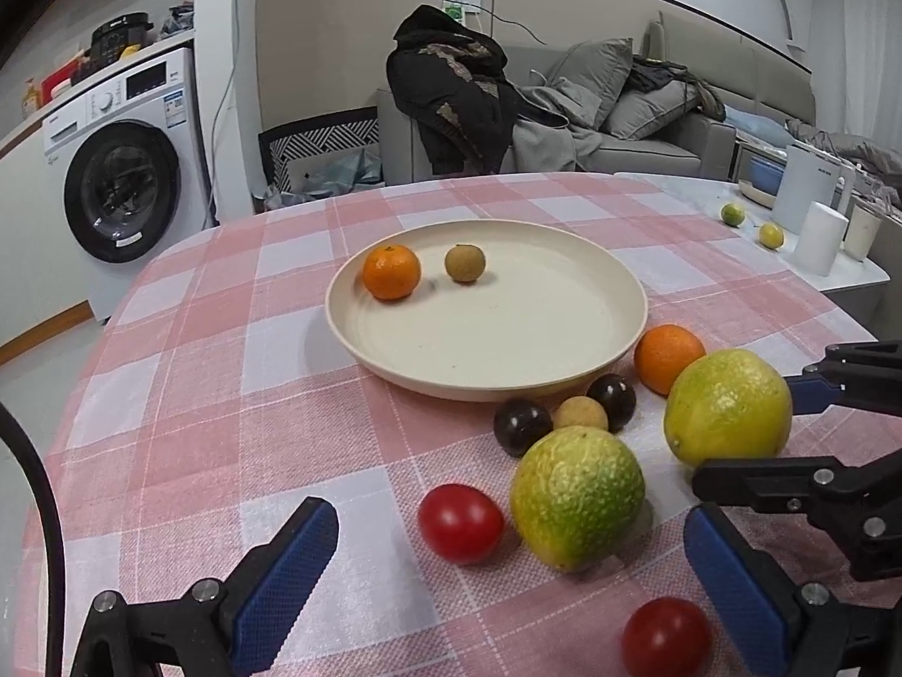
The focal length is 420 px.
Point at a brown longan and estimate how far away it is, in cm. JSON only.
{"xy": [464, 263], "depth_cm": 27.5}
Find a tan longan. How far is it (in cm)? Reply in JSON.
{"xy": [579, 414], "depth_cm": 17.8}
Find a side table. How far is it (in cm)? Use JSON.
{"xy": [852, 275], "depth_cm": 63.4}
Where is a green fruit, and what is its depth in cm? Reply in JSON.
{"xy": [577, 499], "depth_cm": 12.7}
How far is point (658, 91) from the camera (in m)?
1.267
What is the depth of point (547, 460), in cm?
13.7
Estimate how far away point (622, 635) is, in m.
0.115
